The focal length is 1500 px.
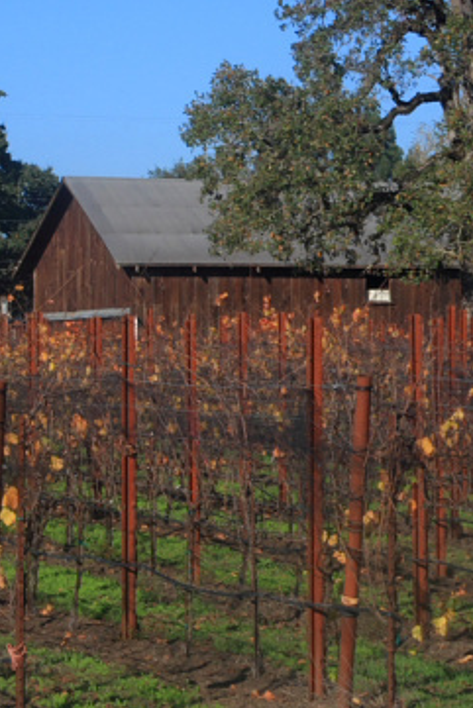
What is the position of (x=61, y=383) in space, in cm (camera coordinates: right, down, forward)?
(-144, 24, 1237)

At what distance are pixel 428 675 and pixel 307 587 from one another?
3.03 ft

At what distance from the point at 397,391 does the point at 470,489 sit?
3303 mm

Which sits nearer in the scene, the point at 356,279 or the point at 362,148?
the point at 362,148

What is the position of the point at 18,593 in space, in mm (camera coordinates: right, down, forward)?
(-1174, 1291, 8049)

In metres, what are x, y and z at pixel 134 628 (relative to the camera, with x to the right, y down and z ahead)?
(-0.71, 1.92, 10.47)

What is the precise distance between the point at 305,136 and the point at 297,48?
2.16 meters

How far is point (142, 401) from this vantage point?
11735mm

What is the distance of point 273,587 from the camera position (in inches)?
481

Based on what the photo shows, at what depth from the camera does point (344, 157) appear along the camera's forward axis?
2777 centimetres

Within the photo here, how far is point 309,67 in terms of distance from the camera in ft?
94.0

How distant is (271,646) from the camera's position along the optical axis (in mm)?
10312

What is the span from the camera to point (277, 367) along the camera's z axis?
1308 cm

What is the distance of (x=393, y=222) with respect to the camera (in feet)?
90.9

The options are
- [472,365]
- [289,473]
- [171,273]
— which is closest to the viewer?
[289,473]

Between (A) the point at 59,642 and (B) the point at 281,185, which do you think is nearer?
(A) the point at 59,642

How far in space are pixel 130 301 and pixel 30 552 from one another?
23.1 m

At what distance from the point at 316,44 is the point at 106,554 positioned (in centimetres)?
1766

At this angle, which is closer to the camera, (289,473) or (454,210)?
(289,473)

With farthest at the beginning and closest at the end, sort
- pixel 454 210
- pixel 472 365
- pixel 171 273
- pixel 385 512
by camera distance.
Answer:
pixel 171 273 → pixel 454 210 → pixel 472 365 → pixel 385 512

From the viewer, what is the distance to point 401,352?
1393 centimetres

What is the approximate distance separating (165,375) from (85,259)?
22.8m

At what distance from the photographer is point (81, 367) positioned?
14.0 meters
